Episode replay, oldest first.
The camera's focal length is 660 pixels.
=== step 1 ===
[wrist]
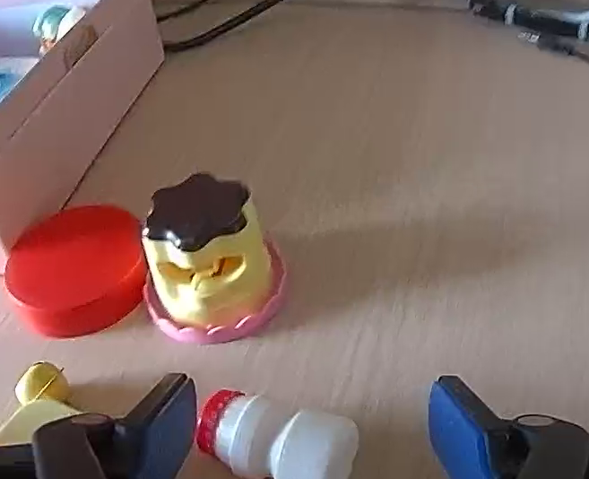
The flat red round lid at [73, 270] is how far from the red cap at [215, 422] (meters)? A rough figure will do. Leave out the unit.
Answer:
0.10
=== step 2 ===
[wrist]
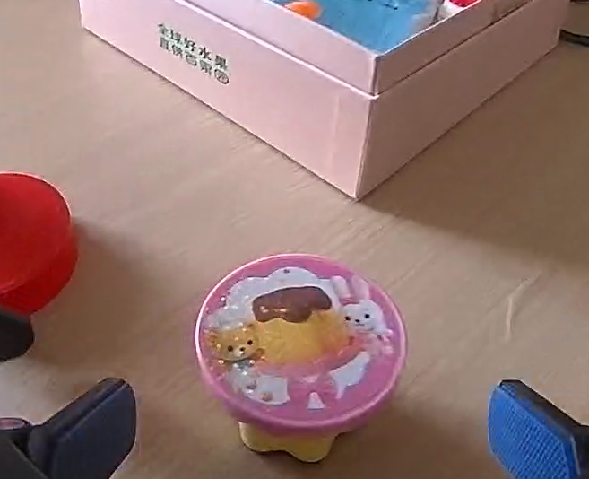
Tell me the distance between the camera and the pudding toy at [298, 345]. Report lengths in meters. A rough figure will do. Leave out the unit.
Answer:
0.17
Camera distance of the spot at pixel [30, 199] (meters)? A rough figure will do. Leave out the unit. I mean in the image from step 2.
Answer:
0.23
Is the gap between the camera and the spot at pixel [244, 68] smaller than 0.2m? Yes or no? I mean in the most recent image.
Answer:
no
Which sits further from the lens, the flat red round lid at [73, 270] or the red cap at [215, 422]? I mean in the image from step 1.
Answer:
flat red round lid
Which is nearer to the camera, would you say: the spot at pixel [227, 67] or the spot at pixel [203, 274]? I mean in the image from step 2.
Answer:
spot at pixel [203, 274]
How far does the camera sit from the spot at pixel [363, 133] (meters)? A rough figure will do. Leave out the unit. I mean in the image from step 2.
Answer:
0.24
